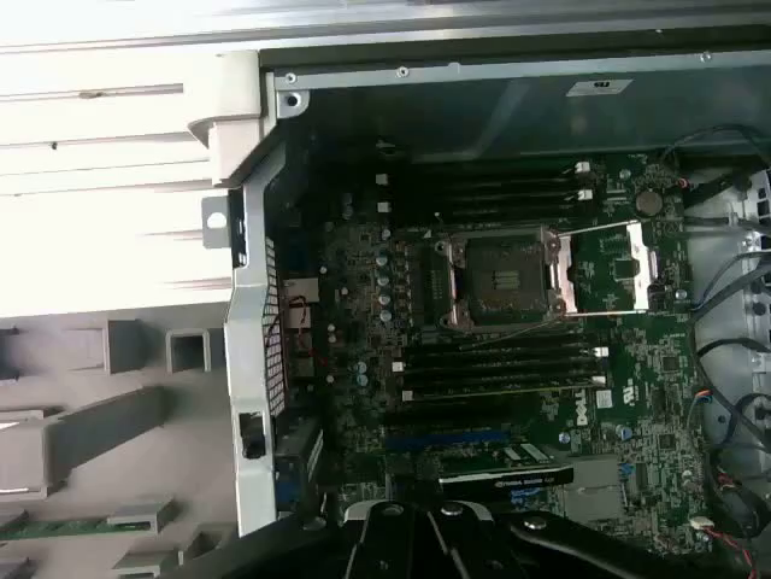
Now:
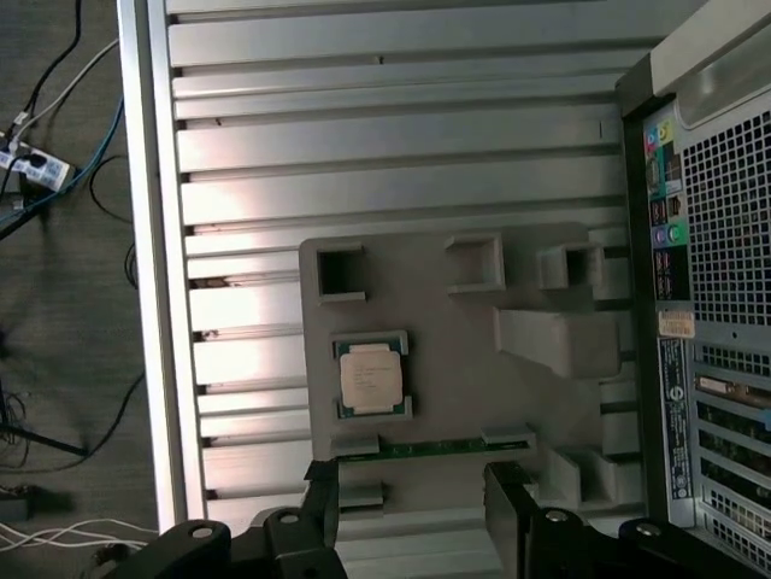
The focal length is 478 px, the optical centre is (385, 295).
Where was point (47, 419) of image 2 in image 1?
out of view
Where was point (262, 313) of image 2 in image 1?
out of view
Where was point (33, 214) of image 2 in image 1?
out of view
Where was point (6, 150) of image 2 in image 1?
out of view
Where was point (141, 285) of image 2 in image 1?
out of view
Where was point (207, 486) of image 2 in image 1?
out of view
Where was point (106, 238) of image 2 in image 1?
hidden
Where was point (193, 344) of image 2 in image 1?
out of view
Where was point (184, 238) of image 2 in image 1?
out of view
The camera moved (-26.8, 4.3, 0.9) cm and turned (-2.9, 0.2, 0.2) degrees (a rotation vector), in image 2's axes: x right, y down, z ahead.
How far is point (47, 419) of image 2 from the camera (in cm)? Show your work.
In image 1: out of view, so can't triangulate
Depth by eye ≈ 115.3 cm
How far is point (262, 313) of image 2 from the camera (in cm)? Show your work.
In image 1: out of view, so can't triangulate
Depth by eye ≈ 35.5 cm
